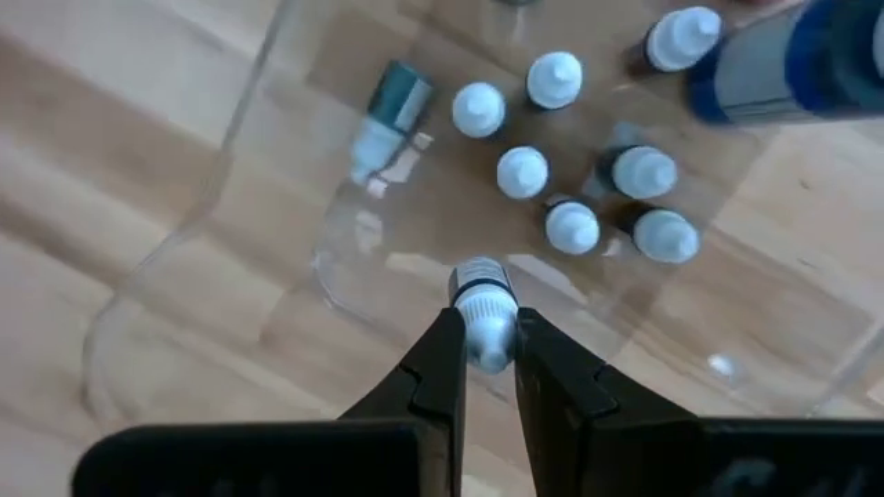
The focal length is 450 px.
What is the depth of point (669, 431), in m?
0.041
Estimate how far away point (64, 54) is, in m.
0.197
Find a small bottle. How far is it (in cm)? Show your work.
Pixel: (479, 104)
Endpoints: (478, 83), (478, 137)
Span in the image = 137 - 83 = 54 px
True span ~ 1.7 cm
Depth = focal length * true span / span in the image = 450 * 1.7 / 54 = 14.2 cm
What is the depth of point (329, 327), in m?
0.215
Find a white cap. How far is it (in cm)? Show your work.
Pixel: (522, 167)
Endpoints: (522, 147), (522, 198)
Span in the image = 198 - 147 = 51 px
True span ~ 1.7 cm
Depth = focal length * true span / span in the image = 450 * 1.7 / 51 = 15.0 cm
